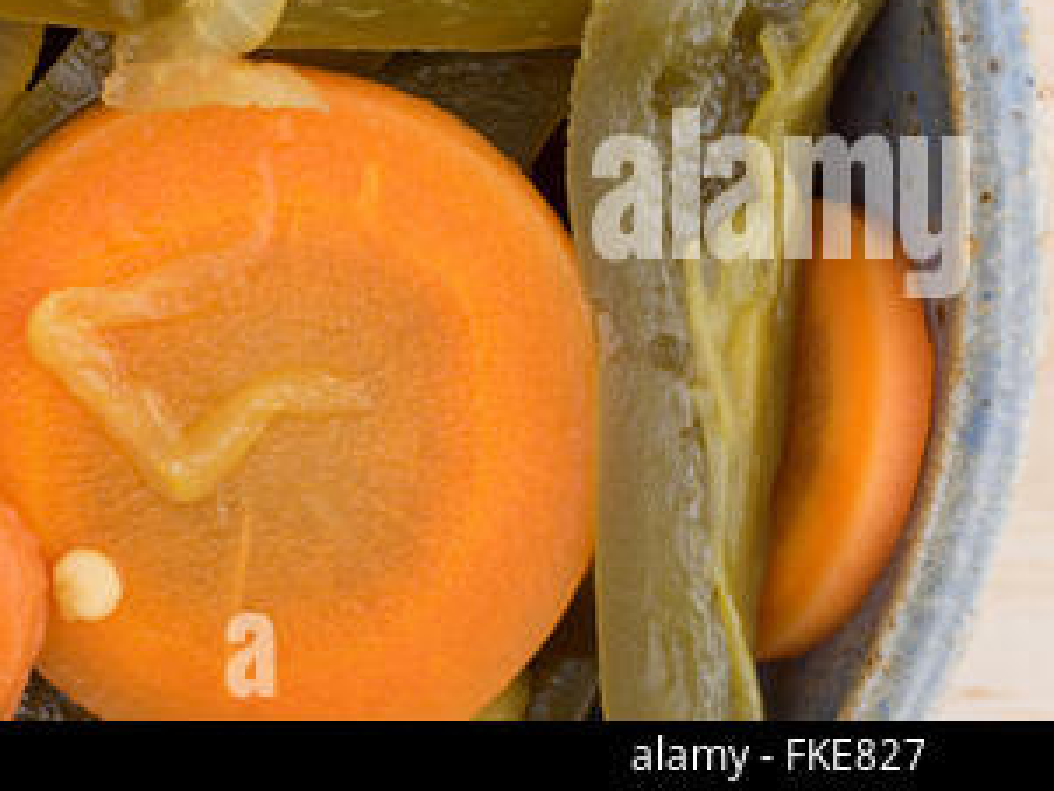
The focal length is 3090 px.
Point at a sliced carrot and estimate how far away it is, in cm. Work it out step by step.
Pixel: (845, 442)
Endpoints: (807, 649), (884, 229)
Size in the image = sqrt((884 - 807)^2 + (649 - 229)^2) = 427 px
Physical size: about 2.6 cm
Distance from the camera = focal length * physical size / size in the image = 3090 * 2.6 / 427 = 18.8 cm
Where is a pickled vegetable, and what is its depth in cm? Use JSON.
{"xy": [695, 299], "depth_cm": 18.0}
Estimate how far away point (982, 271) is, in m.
0.174
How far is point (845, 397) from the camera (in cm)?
18.5
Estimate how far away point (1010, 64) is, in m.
0.175
